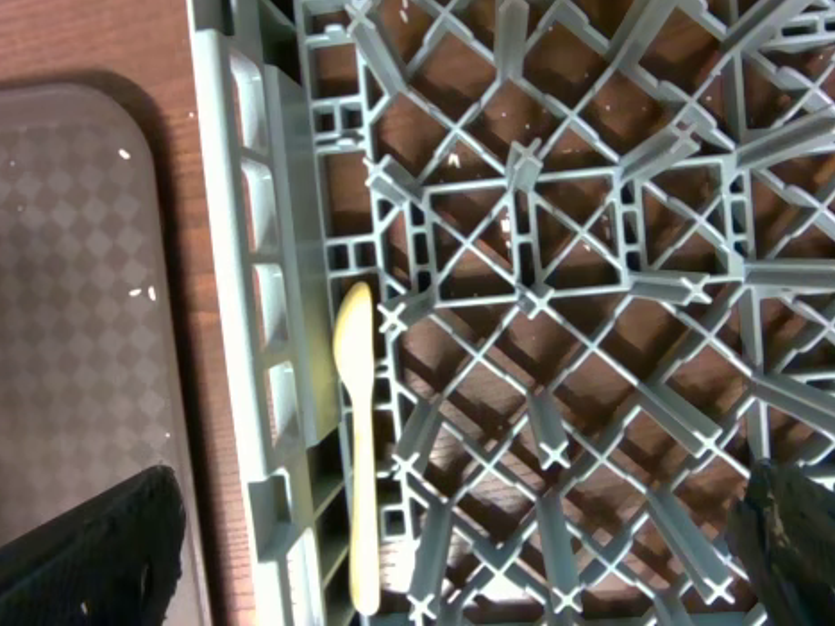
To push the grey rack at pixel (279,251) off the nearer of the photo's left and right edges, which side of it do I poke, right or left? Answer: Right
Which side of the frame, left or right, holds the grey rack at pixel (279,251)? Answer: Left
